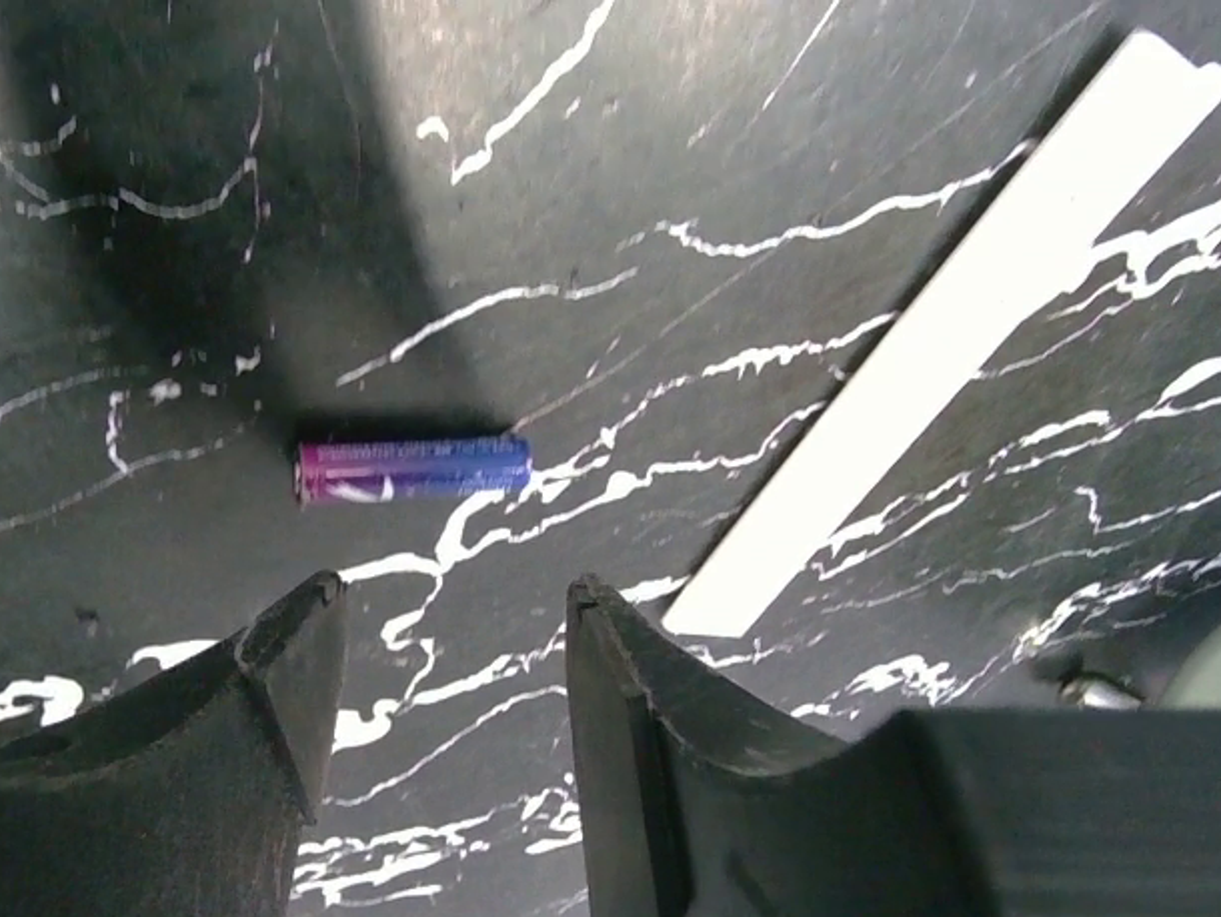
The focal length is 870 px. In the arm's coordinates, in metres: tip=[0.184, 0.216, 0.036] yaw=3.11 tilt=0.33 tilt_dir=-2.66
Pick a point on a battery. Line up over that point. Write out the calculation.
Battery: at (397, 469)
Spot straight below the gripper: (414, 493)
Offset right in the image ≈ -0.004 m
Offset up in the image ≈ 0.014 m
Image right, in the arm's axes = (cos(yaw), sin(yaw)) = (cos(3.11), sin(3.11)) = (-1.000, 0.032)
Image up, in the arm's axes = (-sin(yaw), cos(yaw)) = (-0.032, -1.000)
Move = offset right × image right + offset up × image up = -0.004 × (-1.000, 0.032) + 0.014 × (-0.032, -1.000) = (0.004, -0.014) m
Goal = tip + move = (0.184, 0.216) + (0.004, -0.014) = (0.188, 0.202) m
Distance to move = √(0.004² + (-0.014)²) = 0.015 m
Lined up to begin with (within 0.02 m)? 0.015 < 0.02, so yes
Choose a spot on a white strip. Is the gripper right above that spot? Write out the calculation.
White strip: at (1015, 265)
Spot straight below the gripper: (414, 493)
Offset right in the image ≈ 0.125 m
Offset up in the image ≈ 0.032 m
Image right, in the arm's axes = (cos(yaw), sin(yaw)) = (cos(3.11), sin(3.11)) = (-1.000, 0.032)
Image up, in the arm's axes = (-sin(yaw), cos(yaw)) = (-0.032, -1.000)
Move = offset right × image right + offset up × image up = 0.125 × (-1.000, 0.032) + 0.032 × (-0.032, -1.000) = (-0.126, -0.028) m
Goal = tip + move = (0.184, 0.216) + (-0.126, -0.028) = (0.058, 0.188) m
Distance to move = √((-0.126)² + (-0.028)²) = 0.129 m
Lined up (within 0.02 m)? 0.129 ≥ 0.02, so no
